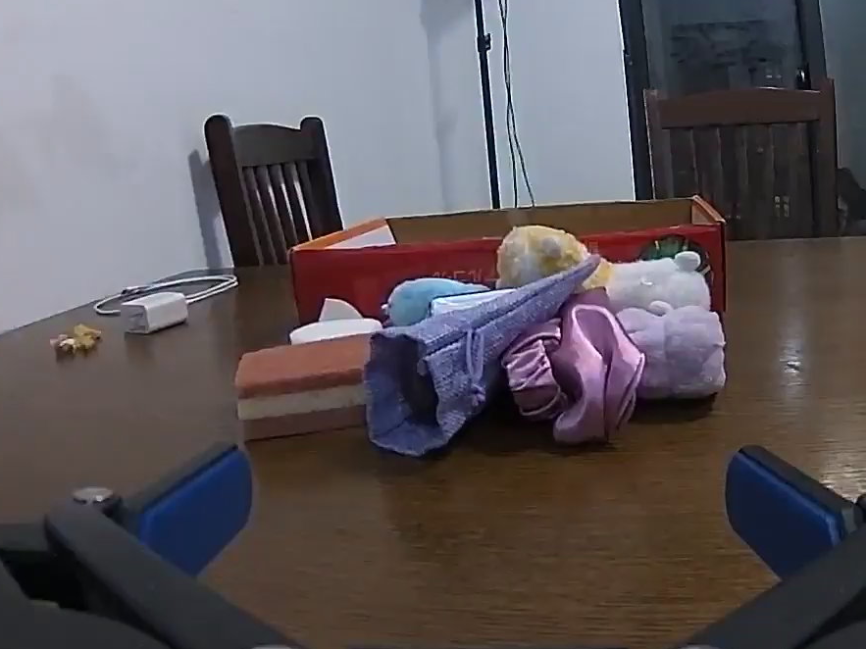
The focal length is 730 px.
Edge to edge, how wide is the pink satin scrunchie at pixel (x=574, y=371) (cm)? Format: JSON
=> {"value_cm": 5.9}
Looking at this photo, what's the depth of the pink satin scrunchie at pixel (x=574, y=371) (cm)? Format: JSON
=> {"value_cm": 32.1}
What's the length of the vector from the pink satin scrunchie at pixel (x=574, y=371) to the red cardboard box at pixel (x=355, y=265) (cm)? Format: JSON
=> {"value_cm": 26.6}
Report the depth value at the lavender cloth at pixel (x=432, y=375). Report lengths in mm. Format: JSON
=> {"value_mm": 303}
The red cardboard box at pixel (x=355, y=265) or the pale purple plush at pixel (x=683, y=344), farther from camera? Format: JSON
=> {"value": "red cardboard box"}
